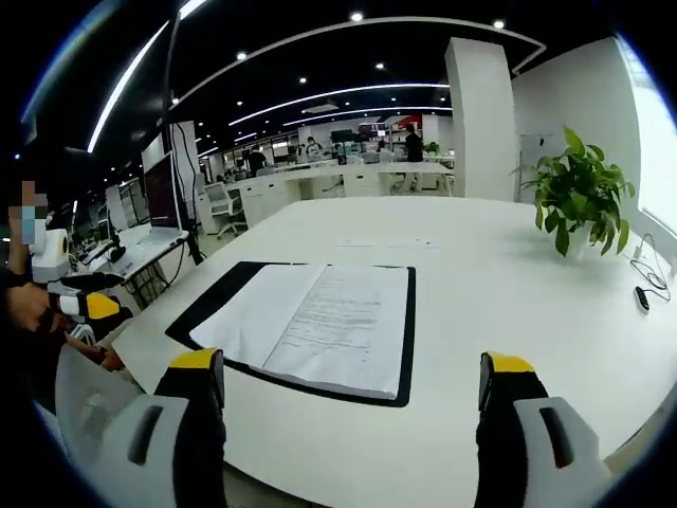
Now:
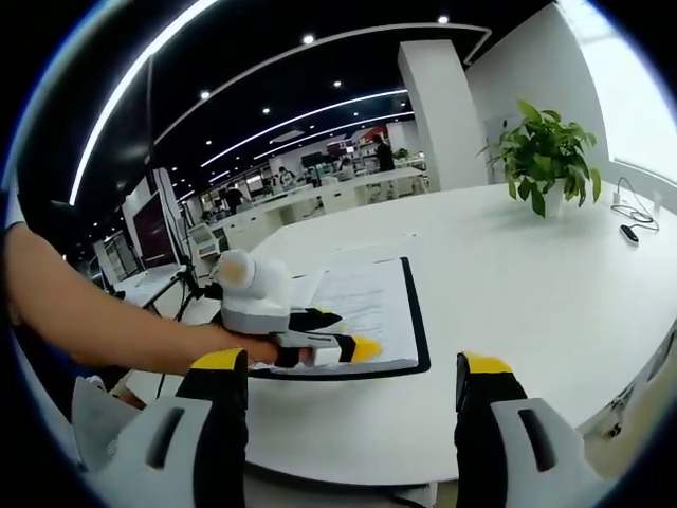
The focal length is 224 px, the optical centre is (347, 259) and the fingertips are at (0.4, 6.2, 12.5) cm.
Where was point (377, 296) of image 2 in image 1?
[373, 309]
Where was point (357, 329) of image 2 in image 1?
[343, 343]
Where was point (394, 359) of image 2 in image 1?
[372, 388]
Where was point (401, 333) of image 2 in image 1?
[386, 360]
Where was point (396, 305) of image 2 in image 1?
[390, 324]
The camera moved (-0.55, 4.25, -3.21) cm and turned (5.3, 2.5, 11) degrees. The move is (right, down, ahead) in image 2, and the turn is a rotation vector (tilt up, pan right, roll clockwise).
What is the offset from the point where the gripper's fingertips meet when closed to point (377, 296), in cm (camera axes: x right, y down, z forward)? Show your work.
Match in image 1: (373, 309)
Lens distortion: small
Without the rotation = (373, 309) rotated by (-5.3, -2.5, -11) degrees = (375, 326)
Parallax in y = 326 - 296 = 30 px
Pixels from centre = 326 - 259 = 67 px
Depth = (focal length · move down - pixels from centre · move ahead) / parallax = (224 · 4.25 - 67 · (-3.21)) / 30 = (952 - (-215.07)) / 30 = 1167.07 / 30 = 38.9 cm
Right of the camera ≈ 5.2 cm
Down from the camera ≈ 6.6 cm
From the fingertips = (right, down, depth) - fingertips = (5.2, 6.6, 38.9) - (0.4, 6.2, 12.5) = (4.8, 0.4, 26.4) cm
Between the fingers? no
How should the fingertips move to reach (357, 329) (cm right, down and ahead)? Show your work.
Match in image 1: (343, 343)
Lens distortion: small
Without the rotation = (343, 343) rotated by (-5.3, -2.5, -11) degrees = (352, 368)
Parallax in y = 368 - 329 = 39 px
Pixels from centre = 368 - 259 = 109 px
Depth = (focal length · move down - pixels from centre · move ahead) / parallax = (224 · 4.25 - 109 · (-3.21)) / 39 = (952 - (-349.89)) / 39 = 1301.89 / 39 = 33.4 cm
Right of the camera ≈ 1.5 cm
Down from the camera ≈ 10.8 cm
From the fingertips = (right, down, depth) - fingertips = (1.5, 10.8, 33.4) - (0.4, 6.2, 12.5) = (1.1, 4.6, 20.9) cm
Between the fingers? no
